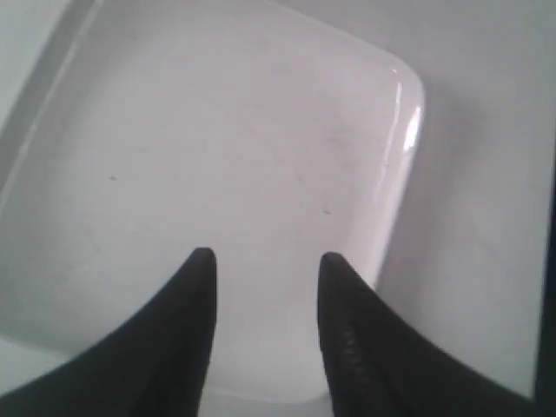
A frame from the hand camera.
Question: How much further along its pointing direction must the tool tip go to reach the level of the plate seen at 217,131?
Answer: Close to 18.2 cm.

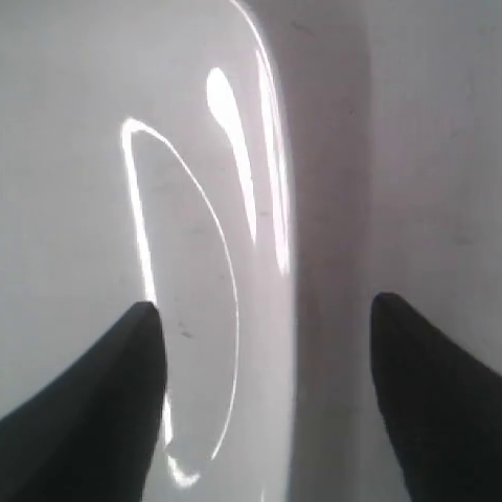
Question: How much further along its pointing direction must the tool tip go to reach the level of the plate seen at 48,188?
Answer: Close to 9.4 cm.

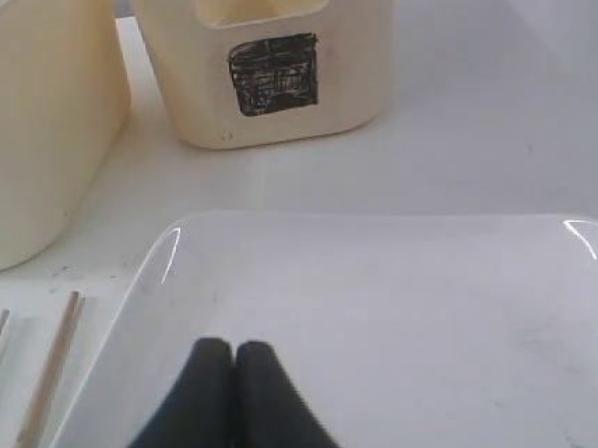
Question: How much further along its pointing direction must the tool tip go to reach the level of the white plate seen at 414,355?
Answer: Close to 16.2 cm.

